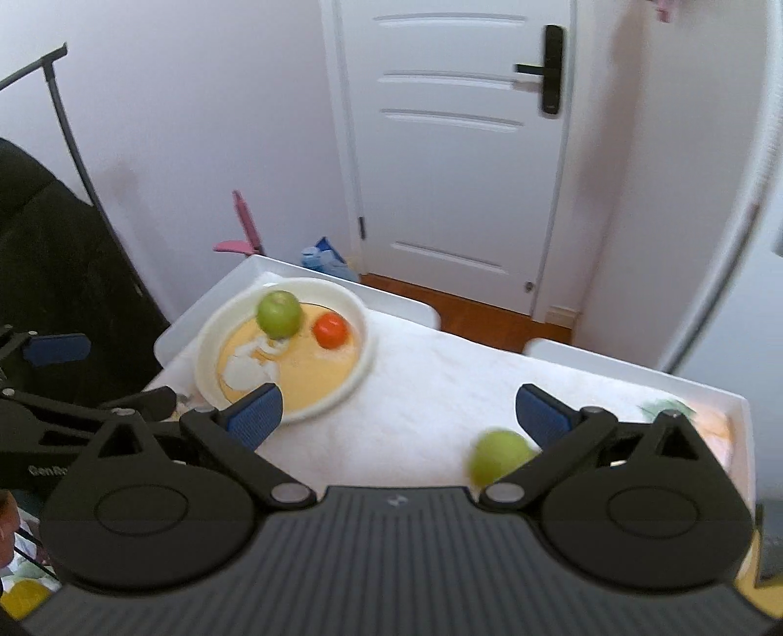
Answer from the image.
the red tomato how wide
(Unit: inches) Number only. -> 1.5
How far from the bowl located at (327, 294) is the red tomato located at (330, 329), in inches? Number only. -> 2.6
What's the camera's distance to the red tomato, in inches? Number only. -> 14.9
